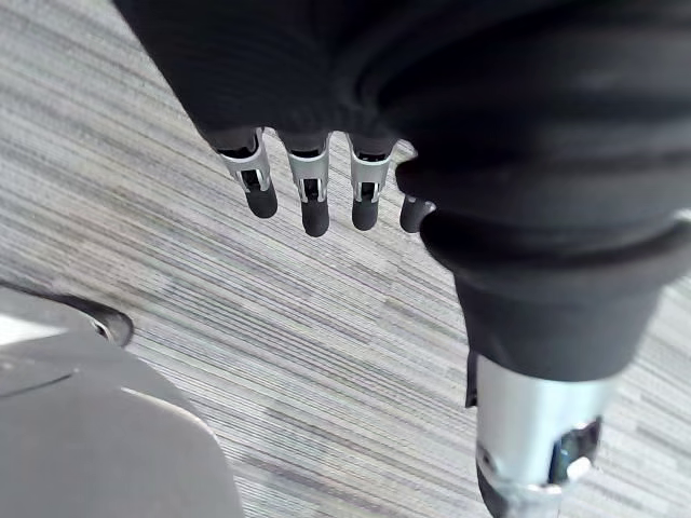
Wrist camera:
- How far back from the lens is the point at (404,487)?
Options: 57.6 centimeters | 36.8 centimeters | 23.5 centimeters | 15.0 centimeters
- 57.6 centimeters
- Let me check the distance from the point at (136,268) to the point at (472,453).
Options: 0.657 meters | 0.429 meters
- 0.657 meters
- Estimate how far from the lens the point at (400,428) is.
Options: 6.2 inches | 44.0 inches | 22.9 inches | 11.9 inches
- 22.9 inches
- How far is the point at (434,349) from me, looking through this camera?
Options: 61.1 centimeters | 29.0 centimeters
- 61.1 centimeters
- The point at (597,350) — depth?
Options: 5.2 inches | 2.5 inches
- 2.5 inches
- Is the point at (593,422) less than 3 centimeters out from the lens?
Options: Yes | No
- No
